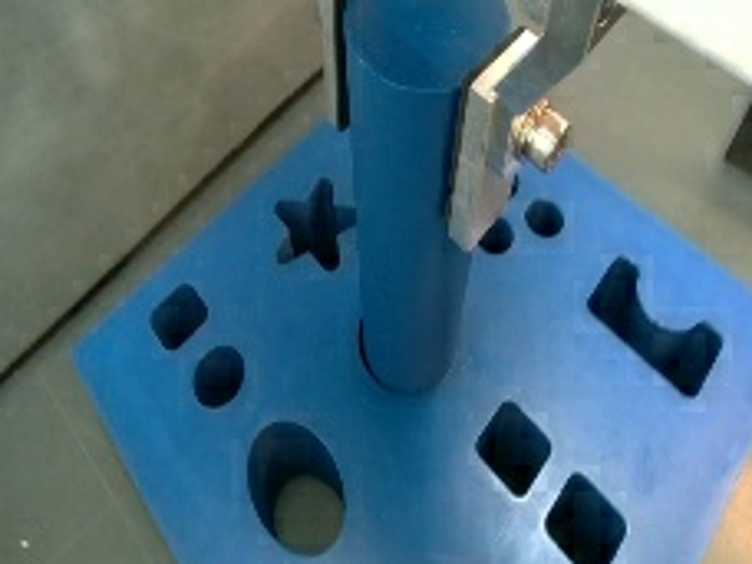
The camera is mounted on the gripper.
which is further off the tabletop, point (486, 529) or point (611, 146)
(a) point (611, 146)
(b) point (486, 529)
b
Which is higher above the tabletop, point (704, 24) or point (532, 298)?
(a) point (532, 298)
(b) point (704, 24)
b
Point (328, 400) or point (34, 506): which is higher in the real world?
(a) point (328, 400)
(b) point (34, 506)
a
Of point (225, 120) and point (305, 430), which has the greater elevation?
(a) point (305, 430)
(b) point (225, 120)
a
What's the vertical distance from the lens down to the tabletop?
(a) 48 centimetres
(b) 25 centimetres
b
